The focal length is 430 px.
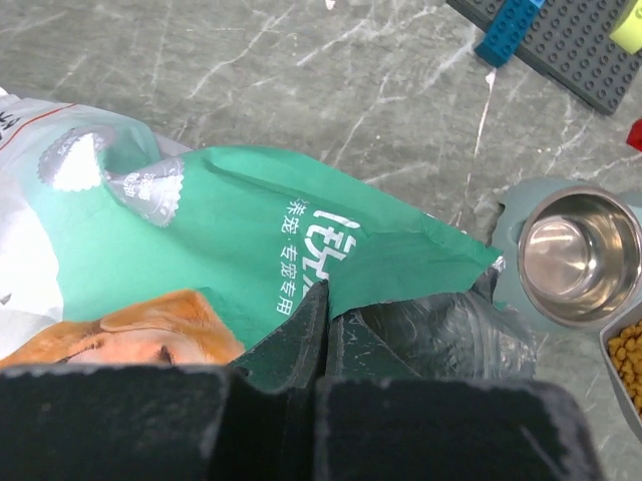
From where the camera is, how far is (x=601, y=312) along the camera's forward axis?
1.285 feet

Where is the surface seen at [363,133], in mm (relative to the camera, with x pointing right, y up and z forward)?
(42, 104, 419)

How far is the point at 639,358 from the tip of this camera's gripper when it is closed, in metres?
0.192

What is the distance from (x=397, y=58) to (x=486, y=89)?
0.318 feet

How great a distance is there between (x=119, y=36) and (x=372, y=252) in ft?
1.199

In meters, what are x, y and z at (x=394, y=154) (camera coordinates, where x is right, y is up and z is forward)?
(0.073, 0.084, 0.422)

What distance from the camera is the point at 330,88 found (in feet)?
1.365

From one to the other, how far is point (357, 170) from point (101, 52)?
0.823 feet

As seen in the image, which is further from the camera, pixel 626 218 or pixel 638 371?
pixel 626 218

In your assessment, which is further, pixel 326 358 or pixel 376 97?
pixel 376 97

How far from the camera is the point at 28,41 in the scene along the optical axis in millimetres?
390

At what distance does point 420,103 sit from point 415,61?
42 mm

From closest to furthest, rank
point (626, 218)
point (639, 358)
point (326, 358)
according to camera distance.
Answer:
point (326, 358), point (639, 358), point (626, 218)

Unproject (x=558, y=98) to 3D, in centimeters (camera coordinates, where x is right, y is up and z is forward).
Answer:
(25.2, 15.1, 44.0)

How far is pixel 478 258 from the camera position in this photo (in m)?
0.143

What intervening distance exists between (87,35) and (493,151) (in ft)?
1.292

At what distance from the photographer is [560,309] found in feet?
1.321

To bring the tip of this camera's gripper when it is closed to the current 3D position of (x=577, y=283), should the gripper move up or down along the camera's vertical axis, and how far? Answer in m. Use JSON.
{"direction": "down", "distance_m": 0.025}

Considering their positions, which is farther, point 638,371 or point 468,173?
point 468,173

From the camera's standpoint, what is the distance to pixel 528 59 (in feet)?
1.408

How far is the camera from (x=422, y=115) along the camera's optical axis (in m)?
0.425

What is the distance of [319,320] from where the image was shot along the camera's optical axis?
10.8 cm

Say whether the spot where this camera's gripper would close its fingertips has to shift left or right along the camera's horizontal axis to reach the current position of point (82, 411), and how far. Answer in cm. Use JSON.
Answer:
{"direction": "left", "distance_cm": 2.3}

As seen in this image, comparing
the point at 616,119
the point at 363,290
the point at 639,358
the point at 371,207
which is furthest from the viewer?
the point at 616,119

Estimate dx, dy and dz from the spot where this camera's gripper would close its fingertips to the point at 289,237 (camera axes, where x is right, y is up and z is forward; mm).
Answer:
(-17, 19, 31)

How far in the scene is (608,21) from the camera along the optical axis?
42.5 cm

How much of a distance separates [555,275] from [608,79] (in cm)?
21.0
